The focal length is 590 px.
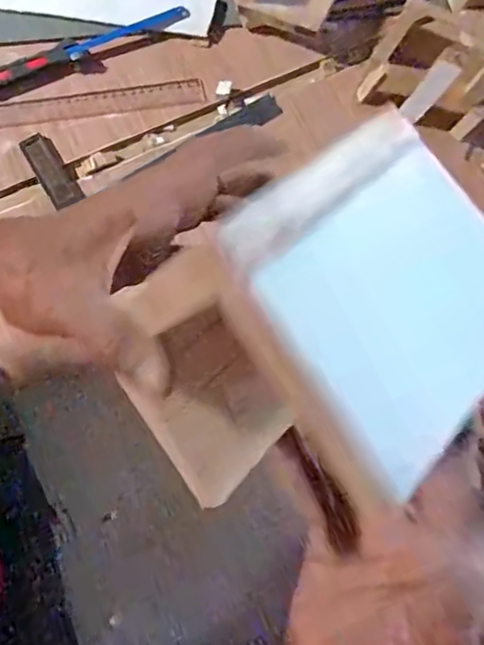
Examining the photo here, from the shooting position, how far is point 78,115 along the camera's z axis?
22.30 inches

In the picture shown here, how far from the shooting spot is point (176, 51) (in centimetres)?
59.2

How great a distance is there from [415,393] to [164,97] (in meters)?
0.462

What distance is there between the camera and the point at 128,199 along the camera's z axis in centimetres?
27.2

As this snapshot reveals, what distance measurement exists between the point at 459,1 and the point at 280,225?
0.563 meters

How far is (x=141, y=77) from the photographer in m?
0.582

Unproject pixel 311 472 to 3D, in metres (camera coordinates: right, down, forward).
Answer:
(0.031, 0.070, 0.371)

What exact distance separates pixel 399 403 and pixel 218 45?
1.642ft

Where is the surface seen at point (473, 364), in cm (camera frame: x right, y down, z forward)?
(7.2, 0.8, 23.0)

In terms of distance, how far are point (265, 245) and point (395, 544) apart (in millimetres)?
191

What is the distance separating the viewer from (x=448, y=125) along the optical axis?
2.020ft

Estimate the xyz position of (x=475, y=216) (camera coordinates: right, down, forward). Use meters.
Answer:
(0.085, -0.044, 0.247)

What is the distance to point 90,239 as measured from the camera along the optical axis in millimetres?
265

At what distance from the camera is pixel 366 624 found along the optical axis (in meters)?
0.318

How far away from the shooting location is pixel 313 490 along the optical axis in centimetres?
37.0

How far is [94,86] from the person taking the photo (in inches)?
22.53
